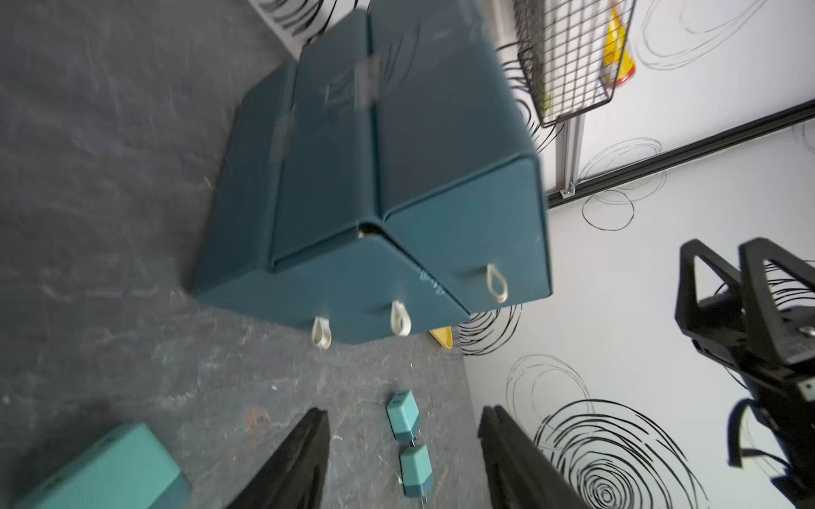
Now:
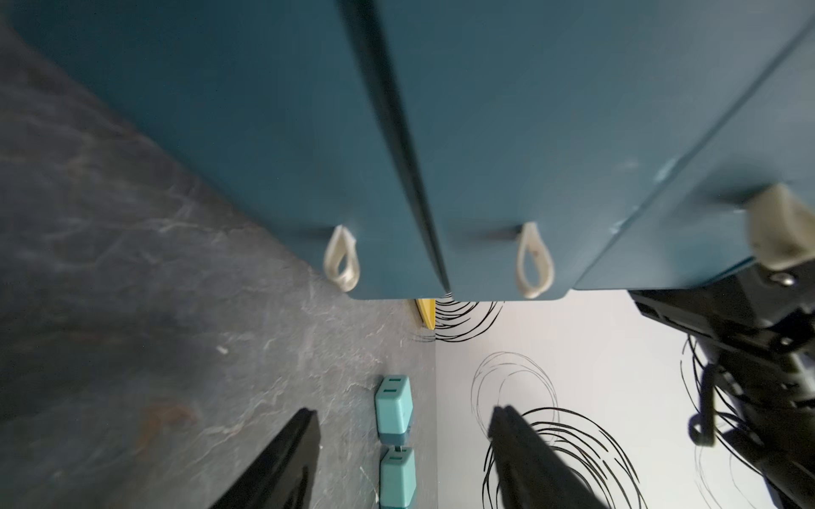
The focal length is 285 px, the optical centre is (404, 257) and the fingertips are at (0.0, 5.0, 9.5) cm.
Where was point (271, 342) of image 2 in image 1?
[299, 381]
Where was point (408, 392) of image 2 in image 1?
[412, 401]
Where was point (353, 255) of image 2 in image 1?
[327, 329]
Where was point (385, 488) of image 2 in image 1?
[404, 472]
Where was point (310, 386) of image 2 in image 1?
[327, 402]
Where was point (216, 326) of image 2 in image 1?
[269, 377]
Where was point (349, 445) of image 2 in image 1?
[365, 440]
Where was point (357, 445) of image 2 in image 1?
[373, 440]
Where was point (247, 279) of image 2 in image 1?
[281, 351]
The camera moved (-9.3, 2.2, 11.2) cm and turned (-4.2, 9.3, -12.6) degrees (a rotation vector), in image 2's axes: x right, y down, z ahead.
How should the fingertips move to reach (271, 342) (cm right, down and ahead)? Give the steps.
In image 1: (299, 381)
Lens distortion: small
With the camera's turn undone = (299, 381) rotated by (4.2, -9.3, 12.6) degrees = (222, 334)
Shift in x = 222 - 271 = -49 px
Pixels from centre = 222 - 404 = -182 px
Depth = (focal length · move right - pixels from centre · move ahead) / shift = (285 · (-9.3) - (-182) · 11.2) / (-49) = (-2650.5 - (-2038.4)) / (-49) = -612.1 / (-49) = 12.5 cm
Right of the camera ≈ -5.8 cm
Down from the camera ≈ 3.5 cm
Offset = (right, down, depth) - fingertips = (-5.8, 3.5, 12.5) - (0.0, 5.0, 9.5) = (-5.8, -1.5, 3.0) cm
Between the fingers? no
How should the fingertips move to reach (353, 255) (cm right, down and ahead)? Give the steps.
In image 1: (327, 329)
Lens distortion: small
With the camera's turn undone = (327, 329) rotated by (4.2, -9.3, 12.6) degrees = (264, 287)
Shift in x = 264 - 353 = -89 px
Pixels from centre = 264 - 404 = -140 px
Depth = (focal length · move right - pixels from centre · move ahead) / shift = (285 · (-9.3) - (-140) · 11.2) / (-89) = (-2650.5 - (-1568)) / (-89) = -1082.5 / (-89) = 12.2 cm
Right of the camera = (x - centre x) · depth / focal length = (353 - 404) · 12.2 / 285 = -2.2 cm
Down from the camera = (y - centre y) · depth / focal length = (255 - 257) · 12.2 / 285 = -0.1 cm
Offset = (right, down, depth) - fingertips = (-2.2, -0.1, 12.2) - (0.0, 5.0, 9.5) = (-2.2, -5.1, 2.7) cm
Between the fingers? no
